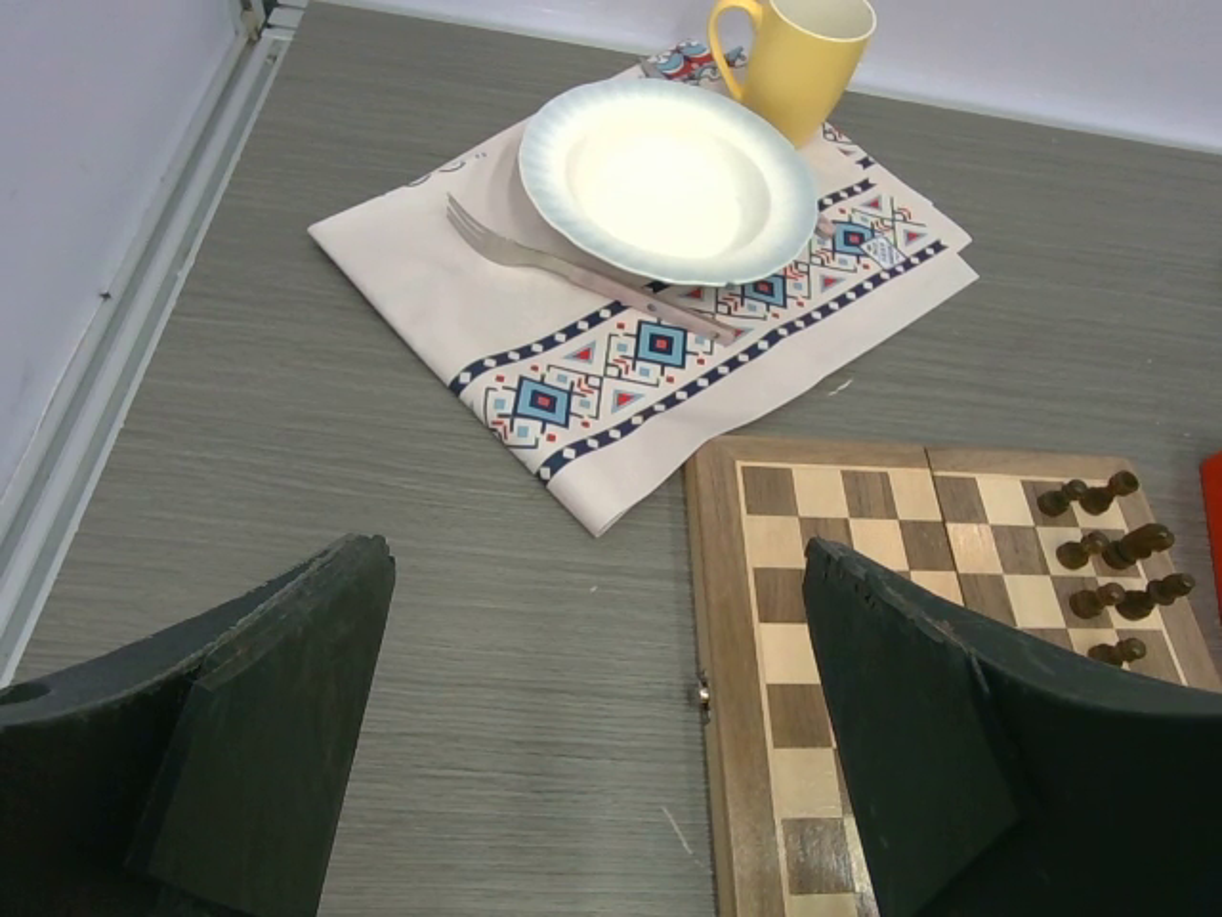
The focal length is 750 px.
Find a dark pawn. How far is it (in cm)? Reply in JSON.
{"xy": [1054, 501], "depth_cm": 43.6}
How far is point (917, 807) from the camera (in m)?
0.10
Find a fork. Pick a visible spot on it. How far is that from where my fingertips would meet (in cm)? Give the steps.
Where the fingertips would meet: at (595, 554), depth ≈ 14.9 cm
Fork: at (493, 247), depth ≈ 49.1 cm
Ahead = object depth - fingertip depth = 49.1 - 14.9 = 34.2 cm
Right of the fingertips ≈ -7.5 cm
Down from the fingertips ≈ -15.9 cm
Total distance = sqrt(ahead^2 + right^2 + down^2) = sqrt(34.2^2 + (-7.5)^2 + (-15.9)^2) = 38.5 cm
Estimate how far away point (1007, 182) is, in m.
0.63
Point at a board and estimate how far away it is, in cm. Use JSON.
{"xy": [948, 516], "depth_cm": 42.9}
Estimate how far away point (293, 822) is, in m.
0.10
